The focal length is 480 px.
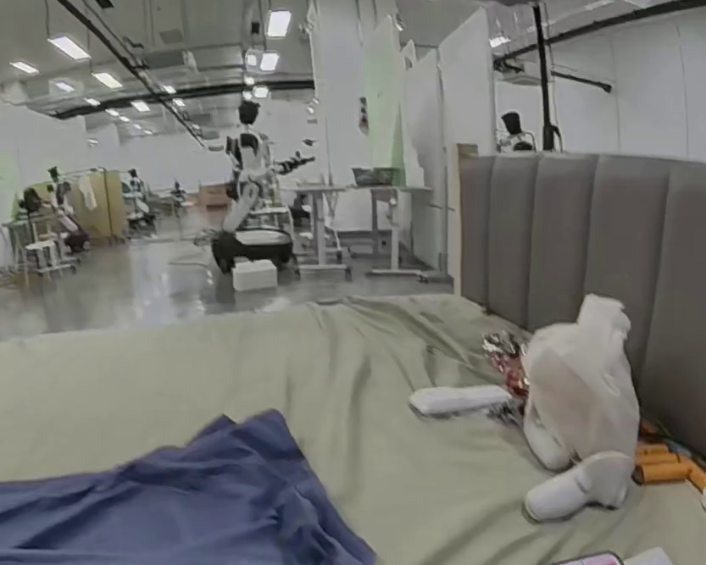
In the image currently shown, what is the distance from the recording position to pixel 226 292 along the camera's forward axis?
3642mm

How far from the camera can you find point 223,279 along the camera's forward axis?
13.506 ft

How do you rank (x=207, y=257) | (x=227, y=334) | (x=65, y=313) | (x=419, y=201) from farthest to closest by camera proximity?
(x=207, y=257) → (x=419, y=201) → (x=65, y=313) → (x=227, y=334)

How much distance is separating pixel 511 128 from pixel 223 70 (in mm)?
4572

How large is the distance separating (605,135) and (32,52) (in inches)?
379.31

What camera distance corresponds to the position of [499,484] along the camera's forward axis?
0.465 m

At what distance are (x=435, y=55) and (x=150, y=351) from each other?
10.994ft

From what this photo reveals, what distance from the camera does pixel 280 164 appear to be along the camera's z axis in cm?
410.1

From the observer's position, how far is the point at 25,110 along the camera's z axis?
622.1cm

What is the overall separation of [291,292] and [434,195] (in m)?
1.389

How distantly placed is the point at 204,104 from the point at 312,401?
7285 mm

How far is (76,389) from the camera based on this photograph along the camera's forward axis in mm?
685

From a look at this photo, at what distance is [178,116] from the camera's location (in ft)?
22.211

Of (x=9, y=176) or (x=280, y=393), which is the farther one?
(x=9, y=176)

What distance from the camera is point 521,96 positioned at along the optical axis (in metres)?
7.846

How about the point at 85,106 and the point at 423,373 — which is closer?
the point at 423,373

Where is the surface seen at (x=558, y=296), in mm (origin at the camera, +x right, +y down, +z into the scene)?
(368, 7, 832)

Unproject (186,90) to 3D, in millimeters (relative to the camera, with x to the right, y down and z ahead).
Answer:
(-2350, -3086, 6919)

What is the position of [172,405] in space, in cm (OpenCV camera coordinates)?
(-25.2, 16.9, 62.6)

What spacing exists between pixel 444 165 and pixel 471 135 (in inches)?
23.99

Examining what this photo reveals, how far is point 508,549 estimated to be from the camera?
0.371 m

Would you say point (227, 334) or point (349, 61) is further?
point (349, 61)

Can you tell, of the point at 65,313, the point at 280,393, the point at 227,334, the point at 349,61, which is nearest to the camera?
the point at 280,393
